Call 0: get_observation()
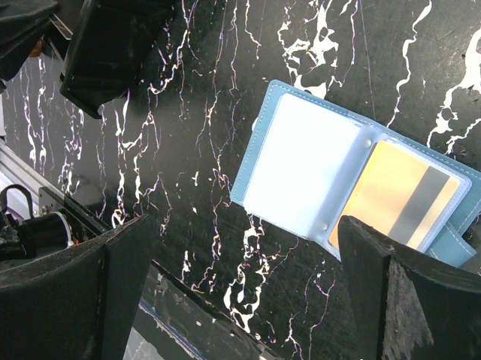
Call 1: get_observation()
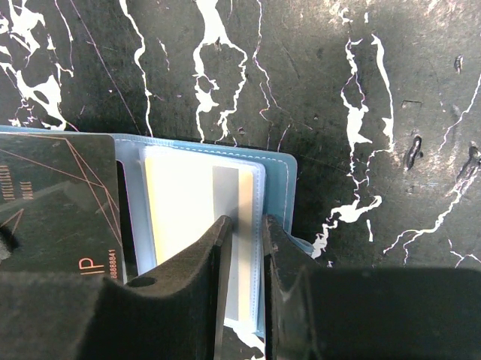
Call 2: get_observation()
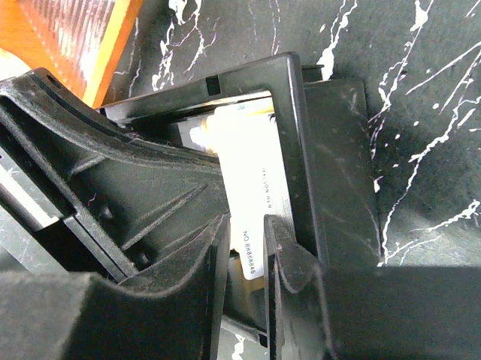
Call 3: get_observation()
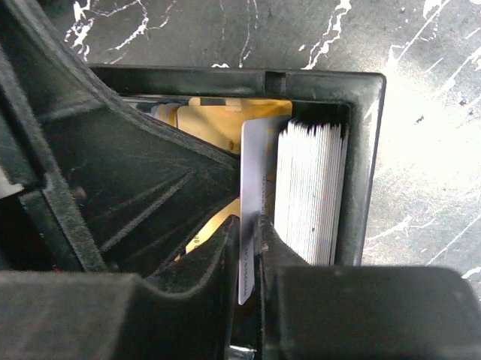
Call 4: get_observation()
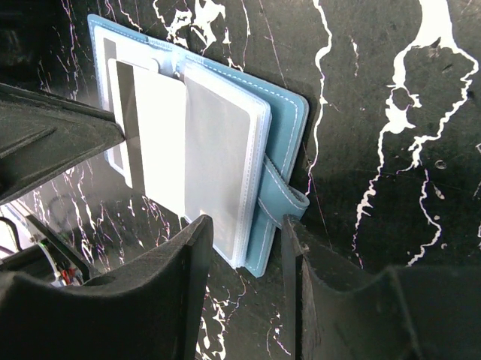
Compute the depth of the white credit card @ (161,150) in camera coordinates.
18.9 cm
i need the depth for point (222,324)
24.0 cm
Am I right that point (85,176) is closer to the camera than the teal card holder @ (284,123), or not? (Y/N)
N
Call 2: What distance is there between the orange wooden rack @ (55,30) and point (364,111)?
33.2 cm
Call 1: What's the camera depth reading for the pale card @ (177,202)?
15.9 cm
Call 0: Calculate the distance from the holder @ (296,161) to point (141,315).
34.5 cm
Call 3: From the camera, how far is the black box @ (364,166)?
10.6 cm
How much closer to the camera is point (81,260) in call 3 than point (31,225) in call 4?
45.0 cm
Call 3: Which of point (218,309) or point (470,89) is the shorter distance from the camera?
Point (218,309)
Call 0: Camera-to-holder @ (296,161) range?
23.1 cm
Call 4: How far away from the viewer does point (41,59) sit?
29.4 cm
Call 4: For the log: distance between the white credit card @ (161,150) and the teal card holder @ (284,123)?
8.3 cm
